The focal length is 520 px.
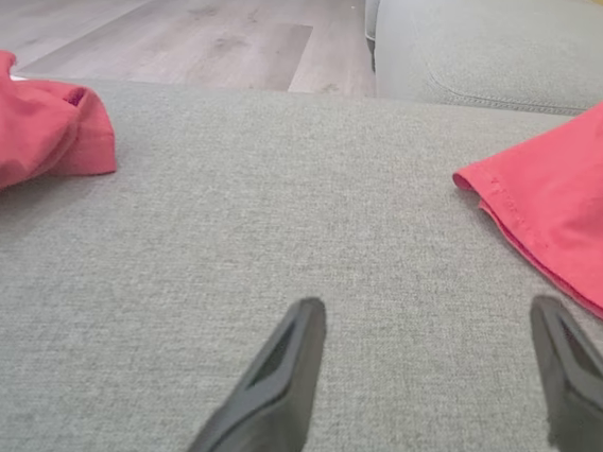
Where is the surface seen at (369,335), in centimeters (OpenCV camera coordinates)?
(2.5, 4.0, 18.8)

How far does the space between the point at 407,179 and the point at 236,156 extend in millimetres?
97

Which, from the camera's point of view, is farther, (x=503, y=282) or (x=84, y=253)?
(x=84, y=253)

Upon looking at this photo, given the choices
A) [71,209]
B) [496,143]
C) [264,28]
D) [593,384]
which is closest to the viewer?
[593,384]

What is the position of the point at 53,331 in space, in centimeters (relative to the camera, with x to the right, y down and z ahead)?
(-8.4, 3.7, 20.0)

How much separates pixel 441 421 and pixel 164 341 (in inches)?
3.92

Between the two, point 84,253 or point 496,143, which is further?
point 496,143

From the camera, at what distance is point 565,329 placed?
85 mm

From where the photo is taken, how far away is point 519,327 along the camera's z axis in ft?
0.613

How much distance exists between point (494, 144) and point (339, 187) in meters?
0.124

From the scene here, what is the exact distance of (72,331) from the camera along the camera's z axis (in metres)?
0.199

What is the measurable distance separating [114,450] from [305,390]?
98 millimetres

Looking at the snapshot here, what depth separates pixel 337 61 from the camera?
1909 mm

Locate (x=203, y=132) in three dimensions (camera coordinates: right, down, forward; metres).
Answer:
(-0.057, -0.056, 0.344)

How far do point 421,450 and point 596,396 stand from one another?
0.093 m

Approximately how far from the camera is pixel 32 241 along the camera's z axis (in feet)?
0.798

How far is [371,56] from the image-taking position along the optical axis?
6.534 feet

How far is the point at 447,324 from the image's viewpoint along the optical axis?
19.1 centimetres

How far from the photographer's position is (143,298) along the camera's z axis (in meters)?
0.211

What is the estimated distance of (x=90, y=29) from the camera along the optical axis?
2.072m

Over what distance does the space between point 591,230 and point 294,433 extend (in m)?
0.199

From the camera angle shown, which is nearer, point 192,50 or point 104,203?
point 104,203

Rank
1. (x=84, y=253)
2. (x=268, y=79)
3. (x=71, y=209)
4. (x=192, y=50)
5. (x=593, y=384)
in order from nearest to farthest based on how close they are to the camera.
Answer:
1. (x=593, y=384)
2. (x=84, y=253)
3. (x=71, y=209)
4. (x=268, y=79)
5. (x=192, y=50)
